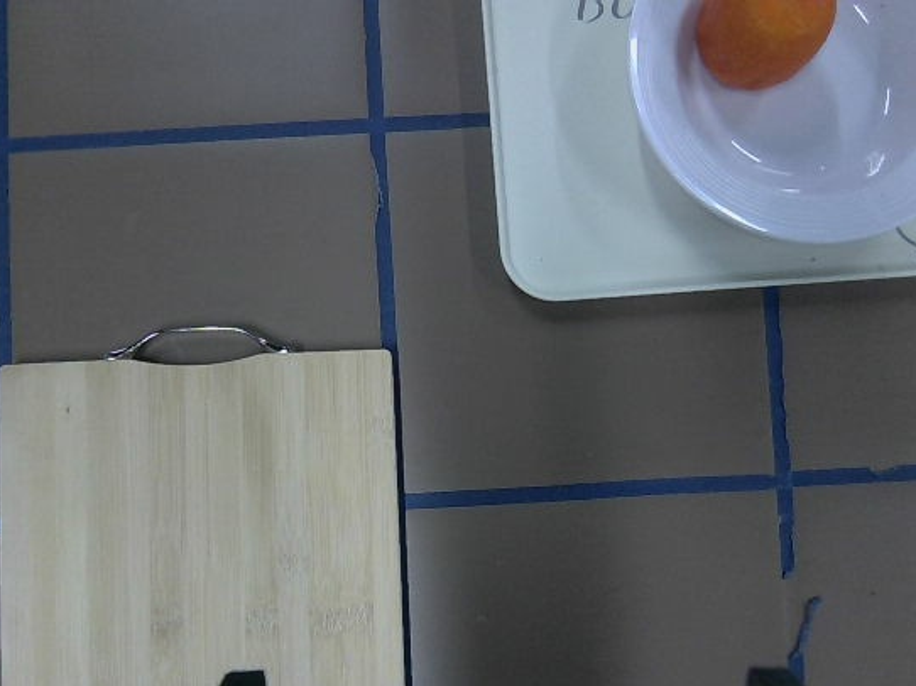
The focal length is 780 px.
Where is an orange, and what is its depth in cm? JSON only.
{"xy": [764, 38], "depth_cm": 43.6}
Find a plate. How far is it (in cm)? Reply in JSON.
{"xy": [859, 169], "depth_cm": 49.3}
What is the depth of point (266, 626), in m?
0.469
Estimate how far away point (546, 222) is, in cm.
49.0
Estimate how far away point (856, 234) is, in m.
0.465
